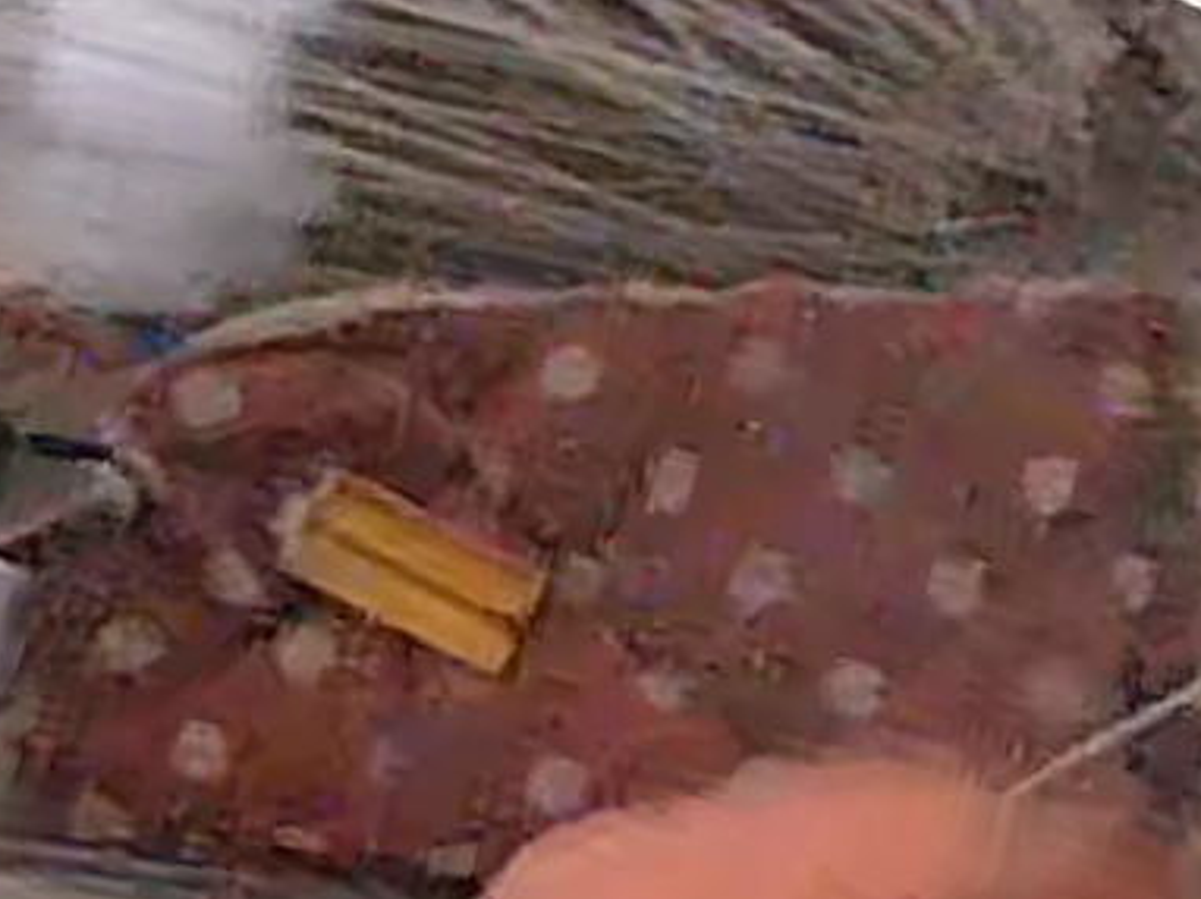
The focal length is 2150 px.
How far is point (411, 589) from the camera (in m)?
0.436
